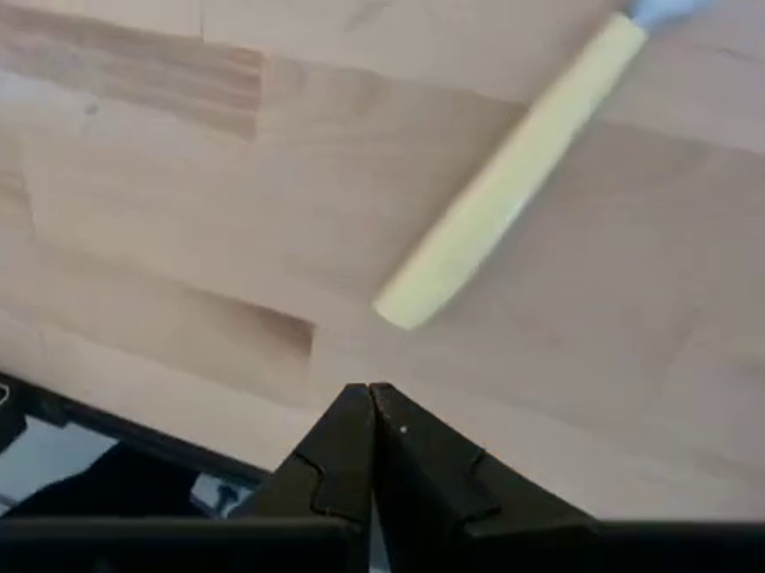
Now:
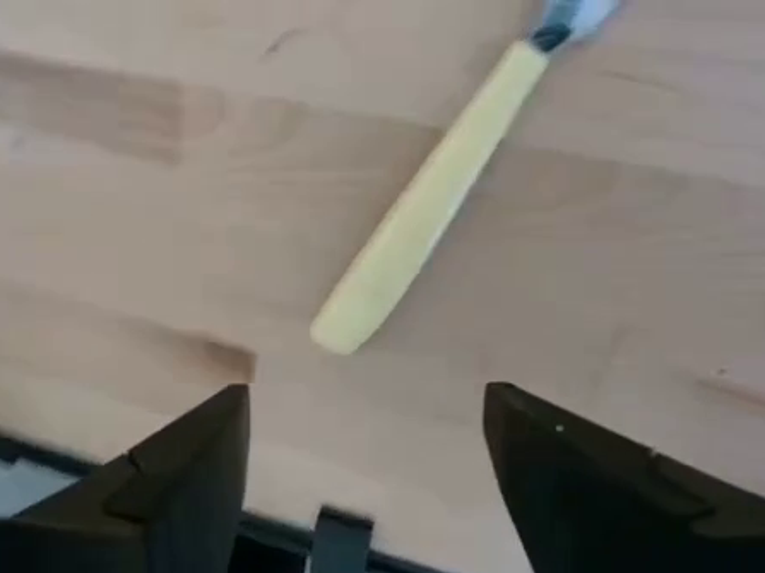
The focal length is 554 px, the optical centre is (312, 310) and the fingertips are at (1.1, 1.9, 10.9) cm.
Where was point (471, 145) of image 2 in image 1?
[557, 123]
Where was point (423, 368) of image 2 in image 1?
[486, 345]
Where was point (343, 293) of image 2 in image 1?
[410, 271]
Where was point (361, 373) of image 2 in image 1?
[424, 348]
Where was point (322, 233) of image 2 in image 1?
[393, 207]
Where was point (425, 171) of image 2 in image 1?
[504, 150]
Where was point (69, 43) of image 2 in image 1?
[149, 9]
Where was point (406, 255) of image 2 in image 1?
[477, 237]
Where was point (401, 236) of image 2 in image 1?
[473, 218]
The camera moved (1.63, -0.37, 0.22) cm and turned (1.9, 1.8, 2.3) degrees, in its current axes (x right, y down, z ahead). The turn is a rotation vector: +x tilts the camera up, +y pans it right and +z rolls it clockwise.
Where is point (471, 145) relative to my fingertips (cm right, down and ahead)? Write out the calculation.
Match in image 1: (557, 123)
Lens distortion: small
Corrected for the turn = (557, 123) rotated by (-1.9, -1.8, -2.3) degrees = (527, 136)
Disparity in x = 527 − 471 = 56 px
Pixels from centre = 527 − 312 = 215 px
Depth = (focal length × move right − pixels from centre × move ahead) ÷ disparity = (554 × 1.63 − 215 × 0.22) ÷ 56 = (903.02 − 47.3) ÷ 56 = 855.72 ÷ 56 = 15.3 cm
Right of the camera = (x − centre x) × depth ÷ focal length = (471 − 312) × 15.3 ÷ 554 = 4.4 cm
Down from the camera = (y − centre y) × depth ÷ focal length = (145 − 310) × 15.3 ÷ 554 = -4.6 cm
From the fingertips = (right, down, depth) − fingertips = (4.4, -4.6, 15.3) − (1.1, 1.9, 10.9) = (3.3, -6.5, 4.4) cm
Between the fingers? no
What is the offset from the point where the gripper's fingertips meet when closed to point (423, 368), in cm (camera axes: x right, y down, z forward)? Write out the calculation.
Match in image 1: (486, 345)
Lens distortion: small
Corrected for the turn = (486, 345) rotated by (-1.9, -1.8, -2.3) degrees = (469, 356)
Disparity in x = 469 − 423 = 46 px
Pixels from centre = 469 − 312 = 157 px
Depth = (focal length × move right − pixels from centre × move ahead) ÷ disparity = (554 × 1.63 − 157 × 0.22) ÷ 46 = (903.02 − 34.54) ÷ 46 = 868.48 ÷ 46 = 18.9 cm
Right of the camera = (x − centre x) × depth ÷ focal length = (423 − 312) × 18.9 ÷ 554 = 3.8 cm
Down from the camera = (y − centre y) × depth ÷ focal length = (368 − 310) × 18.9 ÷ 554 = 2.0 cm
From the fingertips = (right, down, depth) − fingertips = (3.8, 2.0, 18.9) − (1.1, 1.9, 10.9) = (2.7, 0.1, 8.0) cm
Between the fingers? no
